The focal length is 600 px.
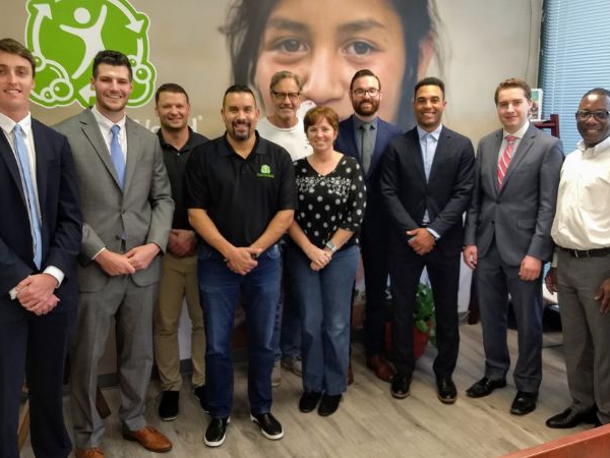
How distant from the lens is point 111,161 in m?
2.54

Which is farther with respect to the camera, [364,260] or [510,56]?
[510,56]

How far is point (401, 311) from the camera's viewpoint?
10.8ft

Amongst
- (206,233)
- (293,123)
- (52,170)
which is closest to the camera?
(52,170)

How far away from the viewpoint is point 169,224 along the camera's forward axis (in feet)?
9.00

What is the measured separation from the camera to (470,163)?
319cm

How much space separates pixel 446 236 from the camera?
3.22 metres

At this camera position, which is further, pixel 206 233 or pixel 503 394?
pixel 503 394

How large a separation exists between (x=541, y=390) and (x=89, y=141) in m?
2.75

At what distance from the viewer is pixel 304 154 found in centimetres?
335

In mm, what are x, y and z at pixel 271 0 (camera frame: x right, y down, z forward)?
(-199, -1382, 3666)

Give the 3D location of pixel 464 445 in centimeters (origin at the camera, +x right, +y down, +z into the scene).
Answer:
(76, 103, 285)

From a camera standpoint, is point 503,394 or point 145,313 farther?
point 503,394

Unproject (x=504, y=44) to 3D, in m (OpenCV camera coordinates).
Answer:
(1.52, -1.40, 4.55)

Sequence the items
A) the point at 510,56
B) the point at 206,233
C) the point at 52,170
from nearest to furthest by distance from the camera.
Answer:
the point at 52,170 < the point at 206,233 < the point at 510,56

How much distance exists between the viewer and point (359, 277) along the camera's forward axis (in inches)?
165

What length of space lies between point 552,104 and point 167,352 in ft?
11.5

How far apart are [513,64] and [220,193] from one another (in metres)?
2.99

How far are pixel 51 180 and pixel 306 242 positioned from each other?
1.18 m

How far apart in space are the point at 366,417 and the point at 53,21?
8.55 feet

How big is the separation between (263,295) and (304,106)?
4.94 ft

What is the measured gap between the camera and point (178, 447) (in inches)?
113

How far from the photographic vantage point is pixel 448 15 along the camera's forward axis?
4.29m
